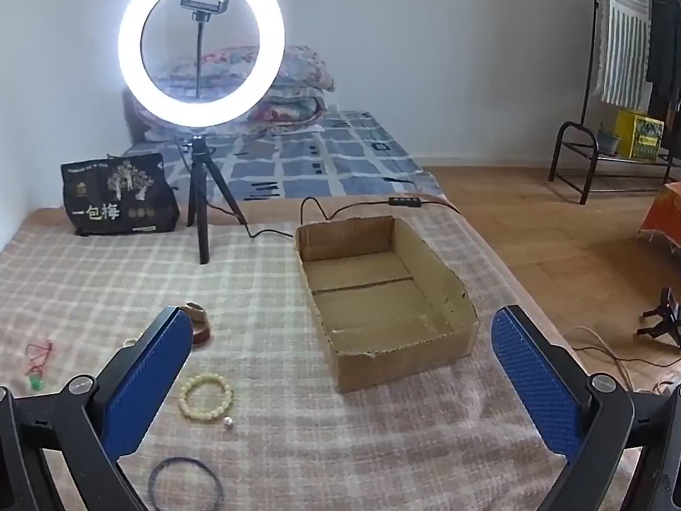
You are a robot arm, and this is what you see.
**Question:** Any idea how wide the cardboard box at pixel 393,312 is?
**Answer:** about 18.4 centimetres

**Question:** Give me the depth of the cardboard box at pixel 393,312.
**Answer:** about 44.1 centimetres

